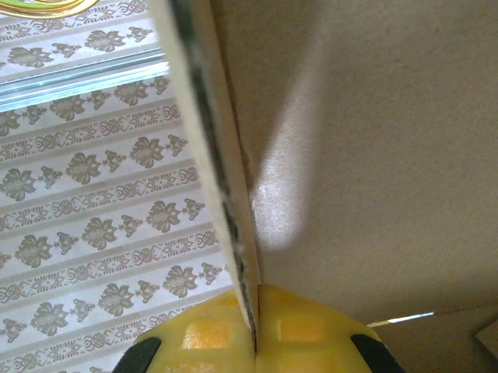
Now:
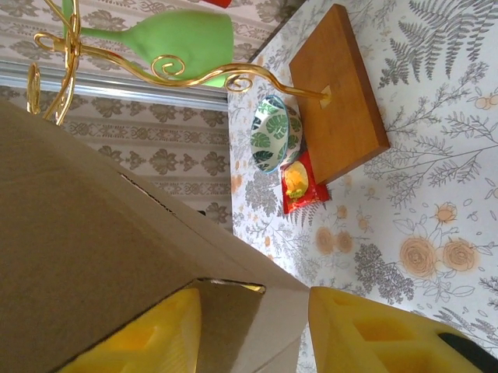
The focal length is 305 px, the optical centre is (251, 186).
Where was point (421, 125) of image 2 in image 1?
out of view
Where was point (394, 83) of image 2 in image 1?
out of view
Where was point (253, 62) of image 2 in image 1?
out of view
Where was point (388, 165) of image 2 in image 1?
out of view
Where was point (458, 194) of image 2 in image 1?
out of view
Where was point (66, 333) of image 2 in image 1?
on the gripper
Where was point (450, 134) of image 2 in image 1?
out of view
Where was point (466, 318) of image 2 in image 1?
out of view
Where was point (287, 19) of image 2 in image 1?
out of view
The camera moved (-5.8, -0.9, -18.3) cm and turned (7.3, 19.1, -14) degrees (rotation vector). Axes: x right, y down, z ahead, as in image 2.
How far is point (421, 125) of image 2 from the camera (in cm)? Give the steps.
In image 1: out of view, so can't triangulate
Depth by eye ≈ 30.4 cm
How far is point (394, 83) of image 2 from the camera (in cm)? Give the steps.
In image 1: out of view, so can't triangulate
Depth by eye ≈ 33.2 cm
